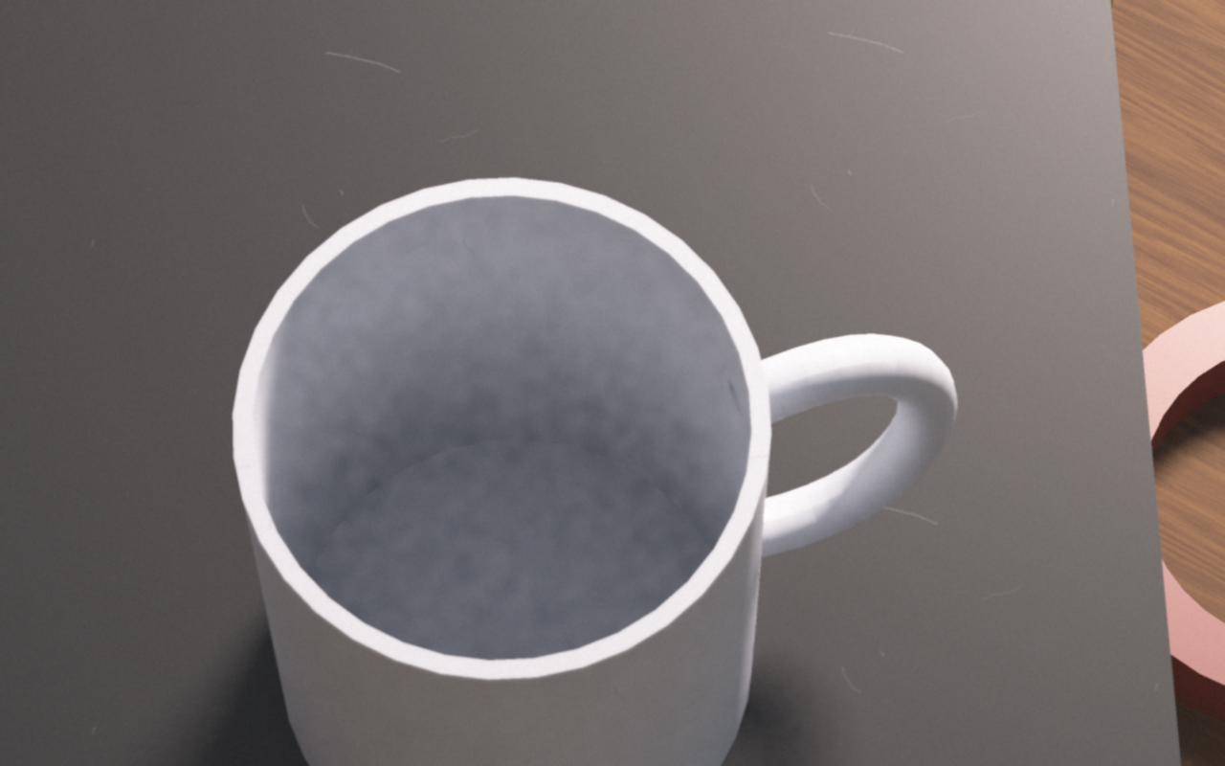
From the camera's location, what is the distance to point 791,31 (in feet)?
2.927

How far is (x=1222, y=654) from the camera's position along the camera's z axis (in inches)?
42.66

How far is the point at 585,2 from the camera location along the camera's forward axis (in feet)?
2.934

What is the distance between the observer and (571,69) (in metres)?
0.889

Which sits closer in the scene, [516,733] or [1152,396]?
[516,733]

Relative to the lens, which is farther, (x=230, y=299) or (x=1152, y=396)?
(x=1152, y=396)

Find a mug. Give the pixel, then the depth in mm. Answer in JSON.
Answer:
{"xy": [535, 482], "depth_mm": 854}

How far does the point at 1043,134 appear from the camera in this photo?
0.884 m

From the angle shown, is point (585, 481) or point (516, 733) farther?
point (585, 481)

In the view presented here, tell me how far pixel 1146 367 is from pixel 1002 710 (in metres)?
0.282

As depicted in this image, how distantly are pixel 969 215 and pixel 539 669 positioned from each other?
186 mm

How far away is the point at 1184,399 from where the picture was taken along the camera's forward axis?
1117 mm

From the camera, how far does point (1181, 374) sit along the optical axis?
3.640ft

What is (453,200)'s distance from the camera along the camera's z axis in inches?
29.77

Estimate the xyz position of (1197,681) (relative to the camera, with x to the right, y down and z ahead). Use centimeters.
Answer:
(13.5, 6.9, 108.7)

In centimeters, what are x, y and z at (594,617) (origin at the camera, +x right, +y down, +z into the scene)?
(-0.3, 4.2, 84.4)

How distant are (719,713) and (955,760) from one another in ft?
0.182

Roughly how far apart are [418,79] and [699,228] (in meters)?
0.061
